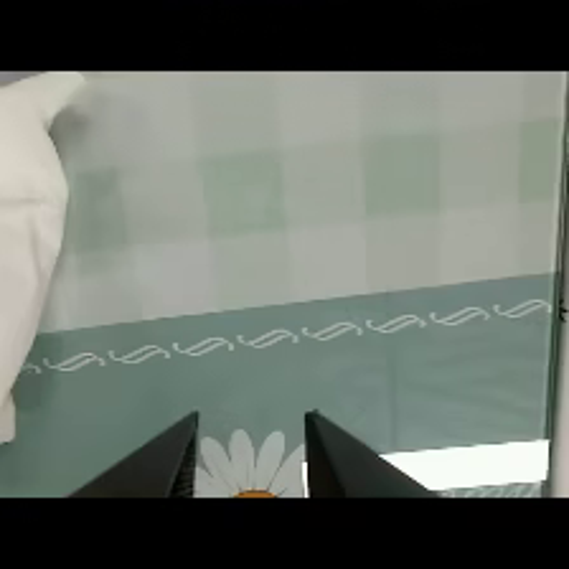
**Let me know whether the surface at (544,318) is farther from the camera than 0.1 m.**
yes

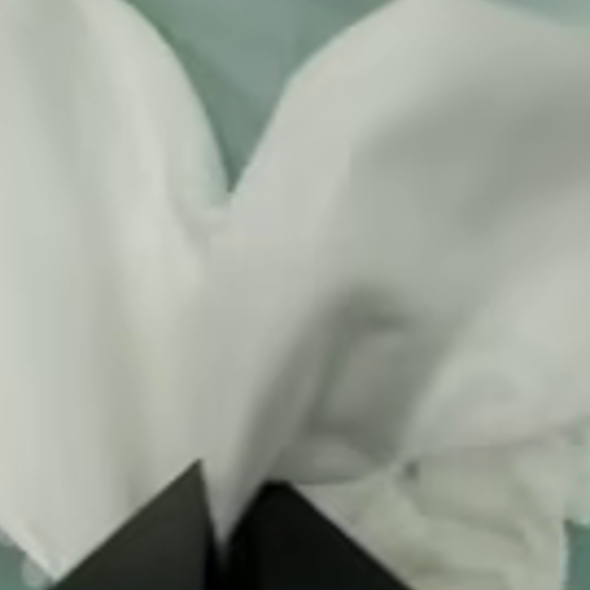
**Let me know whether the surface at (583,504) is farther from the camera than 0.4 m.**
no

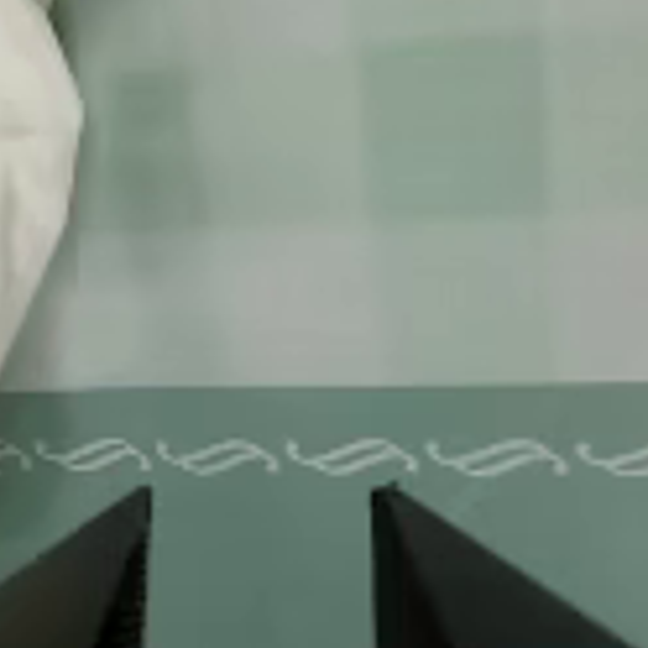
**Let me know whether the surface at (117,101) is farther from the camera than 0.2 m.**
yes

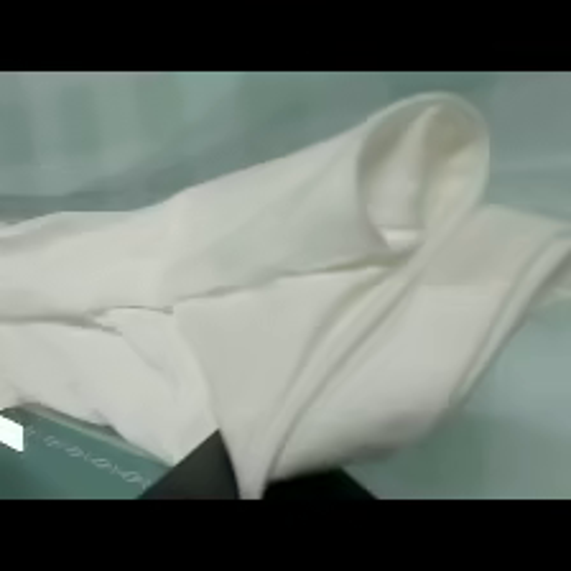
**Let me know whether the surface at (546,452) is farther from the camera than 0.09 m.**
yes

